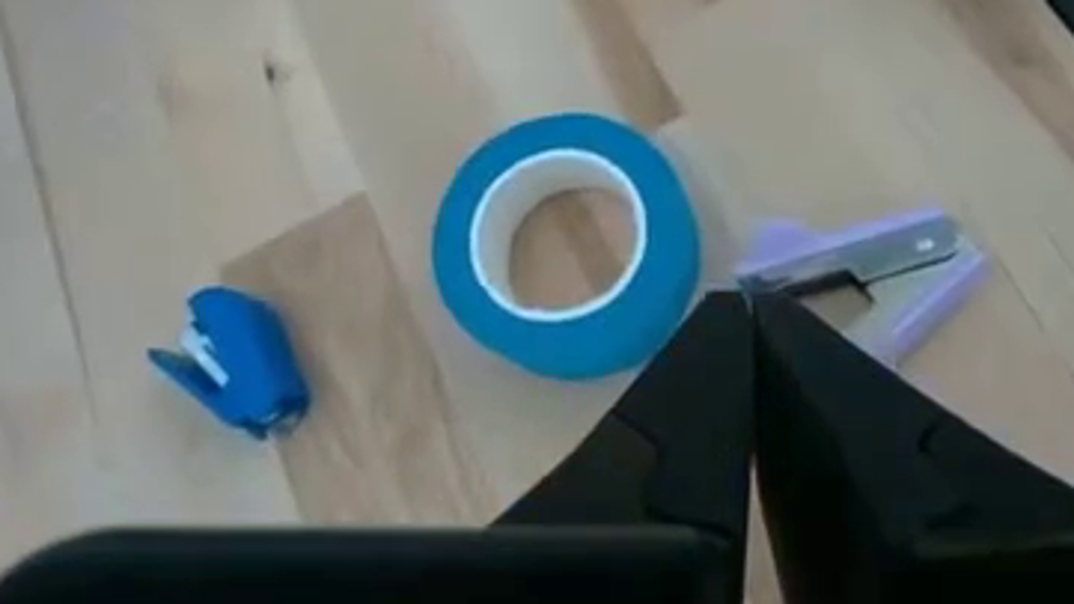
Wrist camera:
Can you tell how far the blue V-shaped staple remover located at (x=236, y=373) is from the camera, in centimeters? Roughly 23.7 cm.
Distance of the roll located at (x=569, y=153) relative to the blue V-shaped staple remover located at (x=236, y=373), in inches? Best guess: 3.9 in.
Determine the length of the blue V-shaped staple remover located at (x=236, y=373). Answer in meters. close to 0.038 m
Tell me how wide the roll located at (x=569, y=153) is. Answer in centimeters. Maybe 6.4 cm.
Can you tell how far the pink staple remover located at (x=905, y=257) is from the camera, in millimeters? I'd estimate 229 mm.
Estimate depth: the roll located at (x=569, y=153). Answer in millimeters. Around 235 mm.
